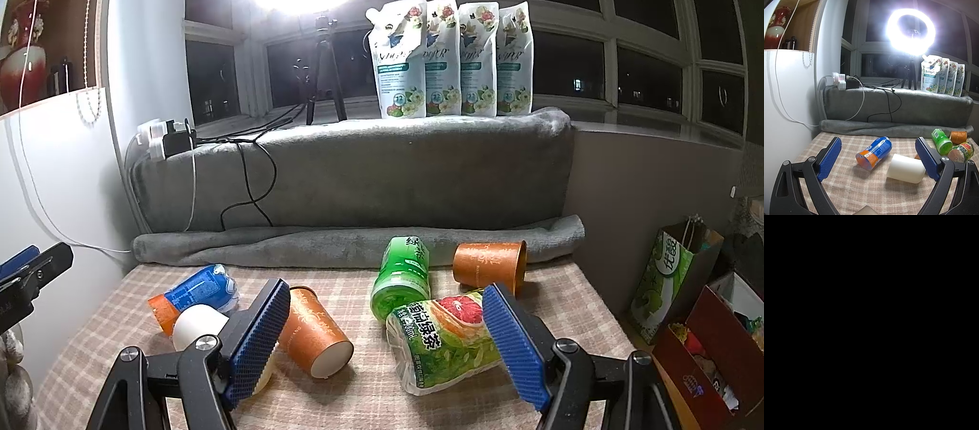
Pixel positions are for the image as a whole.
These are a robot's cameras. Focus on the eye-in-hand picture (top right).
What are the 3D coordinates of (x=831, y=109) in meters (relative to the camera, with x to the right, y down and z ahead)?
(-0.205, 0.010, 0.485)

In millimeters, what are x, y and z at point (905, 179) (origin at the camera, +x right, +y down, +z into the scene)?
(84, 186, 202)

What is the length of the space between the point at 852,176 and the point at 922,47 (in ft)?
2.060

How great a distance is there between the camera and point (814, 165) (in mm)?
64

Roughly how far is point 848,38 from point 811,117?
3.071 feet

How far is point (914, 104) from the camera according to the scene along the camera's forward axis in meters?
0.420

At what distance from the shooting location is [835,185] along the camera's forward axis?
20.4 cm

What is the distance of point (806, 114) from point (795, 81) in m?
0.162

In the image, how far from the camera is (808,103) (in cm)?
42.5

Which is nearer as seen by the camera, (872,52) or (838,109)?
(838,109)

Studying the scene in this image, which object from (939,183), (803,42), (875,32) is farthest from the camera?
(875,32)

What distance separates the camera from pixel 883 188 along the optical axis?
20.7cm

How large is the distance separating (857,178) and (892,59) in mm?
1176

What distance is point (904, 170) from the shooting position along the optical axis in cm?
20.4

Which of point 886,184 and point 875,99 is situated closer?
point 886,184

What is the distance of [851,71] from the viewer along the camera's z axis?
109.4 cm

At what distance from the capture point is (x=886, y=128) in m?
0.439
